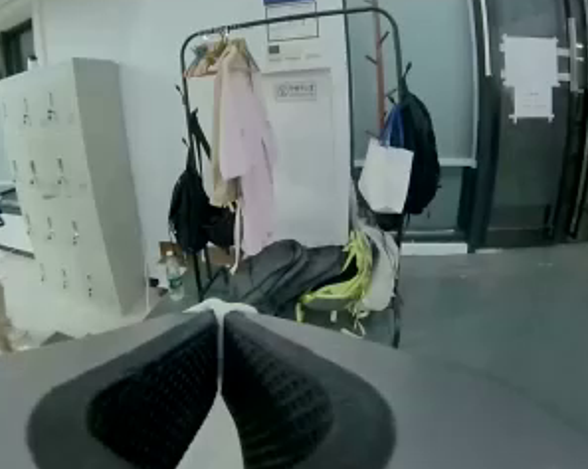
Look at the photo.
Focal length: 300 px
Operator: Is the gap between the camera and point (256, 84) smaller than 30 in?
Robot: Nope.
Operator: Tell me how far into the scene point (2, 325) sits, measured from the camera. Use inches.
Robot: 53.5 in.
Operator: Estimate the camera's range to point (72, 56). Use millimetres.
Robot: 1604 mm.
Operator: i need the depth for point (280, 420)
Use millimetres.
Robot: 88 mm.
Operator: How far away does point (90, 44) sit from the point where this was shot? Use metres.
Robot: 1.559 m.
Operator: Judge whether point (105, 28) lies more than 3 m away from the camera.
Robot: Nope.
